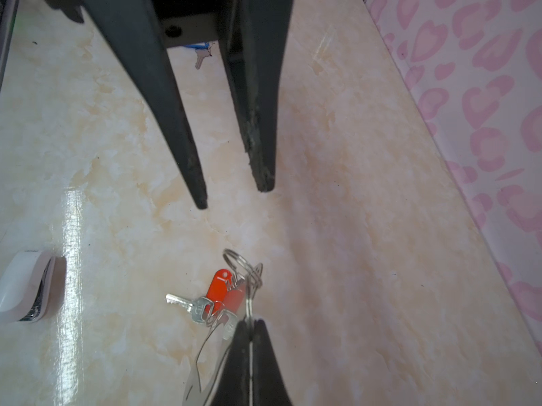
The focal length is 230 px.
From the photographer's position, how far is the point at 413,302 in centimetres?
34.2

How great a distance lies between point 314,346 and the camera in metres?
0.274

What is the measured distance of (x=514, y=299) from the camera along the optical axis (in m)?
0.423

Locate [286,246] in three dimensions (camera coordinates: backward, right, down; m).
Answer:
(-0.307, 0.019, 0.054)

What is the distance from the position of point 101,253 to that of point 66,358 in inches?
3.64

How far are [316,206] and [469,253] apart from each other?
0.281 meters

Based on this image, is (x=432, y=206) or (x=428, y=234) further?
(x=432, y=206)

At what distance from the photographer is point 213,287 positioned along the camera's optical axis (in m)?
0.256

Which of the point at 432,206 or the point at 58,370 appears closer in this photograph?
the point at 58,370

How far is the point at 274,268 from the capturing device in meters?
0.291

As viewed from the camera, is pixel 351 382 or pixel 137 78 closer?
pixel 137 78

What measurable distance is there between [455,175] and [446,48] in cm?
23.9

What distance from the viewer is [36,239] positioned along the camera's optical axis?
215 millimetres

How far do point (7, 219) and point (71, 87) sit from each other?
177 millimetres

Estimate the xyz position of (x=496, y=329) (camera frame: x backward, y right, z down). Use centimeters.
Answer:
(-37.5, 33.4, 17.7)

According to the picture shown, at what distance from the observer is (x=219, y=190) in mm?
302

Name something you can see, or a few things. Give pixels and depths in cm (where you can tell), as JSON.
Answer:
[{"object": "blue-tagged key", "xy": [204, 51]}, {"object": "orange-red tag", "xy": [220, 284], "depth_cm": 25.9}]

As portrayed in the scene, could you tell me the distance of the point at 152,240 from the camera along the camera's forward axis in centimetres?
25.3
